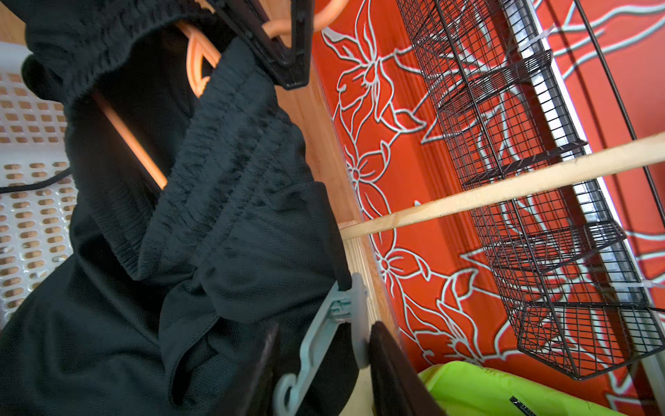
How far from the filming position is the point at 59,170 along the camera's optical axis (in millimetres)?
255

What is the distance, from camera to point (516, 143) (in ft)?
1.28

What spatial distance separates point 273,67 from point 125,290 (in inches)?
9.91

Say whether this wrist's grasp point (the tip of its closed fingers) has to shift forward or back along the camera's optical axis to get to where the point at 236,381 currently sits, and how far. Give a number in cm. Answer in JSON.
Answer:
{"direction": "back", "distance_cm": 3.1}

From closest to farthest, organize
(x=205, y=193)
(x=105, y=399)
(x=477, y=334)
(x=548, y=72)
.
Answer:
(x=205, y=193) < (x=105, y=399) < (x=548, y=72) < (x=477, y=334)

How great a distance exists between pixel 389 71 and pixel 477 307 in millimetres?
500

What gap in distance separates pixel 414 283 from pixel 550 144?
1.168ft

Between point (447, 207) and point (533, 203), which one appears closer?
point (447, 207)

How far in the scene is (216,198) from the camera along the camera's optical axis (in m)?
0.14

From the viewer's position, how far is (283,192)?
129 mm

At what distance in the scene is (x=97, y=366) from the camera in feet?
0.74

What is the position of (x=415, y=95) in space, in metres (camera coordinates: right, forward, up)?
(0.190, 0.490, 0.212)

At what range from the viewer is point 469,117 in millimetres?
426

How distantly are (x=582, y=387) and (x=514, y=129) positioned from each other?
409 millimetres

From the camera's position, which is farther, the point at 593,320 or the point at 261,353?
the point at 593,320

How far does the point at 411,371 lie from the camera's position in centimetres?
6.8

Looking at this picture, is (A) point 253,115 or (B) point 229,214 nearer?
(A) point 253,115

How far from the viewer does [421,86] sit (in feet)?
1.57

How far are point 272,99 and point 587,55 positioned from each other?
0.46 metres

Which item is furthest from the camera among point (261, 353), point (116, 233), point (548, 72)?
point (548, 72)

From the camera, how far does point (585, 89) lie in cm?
32.4

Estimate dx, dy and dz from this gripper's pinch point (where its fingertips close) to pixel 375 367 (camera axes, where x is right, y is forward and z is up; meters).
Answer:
(0.018, -0.011, -0.005)

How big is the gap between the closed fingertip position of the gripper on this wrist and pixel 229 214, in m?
0.09

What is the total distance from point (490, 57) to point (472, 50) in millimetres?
31

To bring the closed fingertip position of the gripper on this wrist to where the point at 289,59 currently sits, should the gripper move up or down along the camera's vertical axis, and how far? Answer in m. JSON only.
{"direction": "up", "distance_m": 0.115}

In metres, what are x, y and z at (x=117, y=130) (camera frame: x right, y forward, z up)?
(-0.147, 0.163, 0.048)

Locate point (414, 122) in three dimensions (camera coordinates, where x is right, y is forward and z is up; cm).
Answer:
(19.2, 50.1, 16.2)
